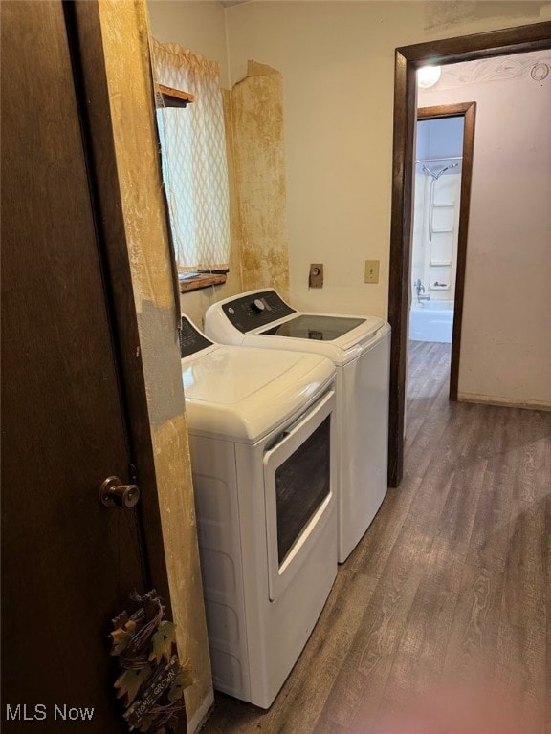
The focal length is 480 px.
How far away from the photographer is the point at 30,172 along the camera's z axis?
27.5 inches

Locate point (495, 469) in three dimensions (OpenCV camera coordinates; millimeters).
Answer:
(1251, 586, 2729)

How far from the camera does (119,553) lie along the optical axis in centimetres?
94

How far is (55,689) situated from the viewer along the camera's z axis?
32.0 inches

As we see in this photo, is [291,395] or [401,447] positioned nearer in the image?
[291,395]

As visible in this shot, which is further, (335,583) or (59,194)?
(335,583)

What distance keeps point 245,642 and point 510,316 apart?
9.95 feet

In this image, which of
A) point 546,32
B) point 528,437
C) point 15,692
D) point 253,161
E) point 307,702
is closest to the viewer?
point 15,692

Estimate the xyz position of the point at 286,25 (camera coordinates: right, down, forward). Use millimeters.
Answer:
(50, -1555, 2178)

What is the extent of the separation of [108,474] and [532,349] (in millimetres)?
3413

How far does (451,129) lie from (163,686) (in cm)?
591

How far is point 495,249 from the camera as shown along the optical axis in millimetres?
3443

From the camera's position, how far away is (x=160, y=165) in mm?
1007

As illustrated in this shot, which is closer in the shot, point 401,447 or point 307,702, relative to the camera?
point 307,702

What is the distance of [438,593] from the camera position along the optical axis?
1856 millimetres

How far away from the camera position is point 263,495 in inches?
47.6

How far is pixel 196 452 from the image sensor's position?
4.09 feet

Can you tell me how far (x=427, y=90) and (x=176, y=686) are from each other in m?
3.77

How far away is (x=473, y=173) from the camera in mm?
3383

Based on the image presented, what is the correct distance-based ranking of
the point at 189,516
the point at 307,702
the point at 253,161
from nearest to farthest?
the point at 189,516
the point at 307,702
the point at 253,161

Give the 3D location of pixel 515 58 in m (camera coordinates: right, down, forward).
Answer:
(1.56, -2.00, 3.11)

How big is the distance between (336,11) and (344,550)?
91.5 inches

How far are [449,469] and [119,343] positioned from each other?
235cm
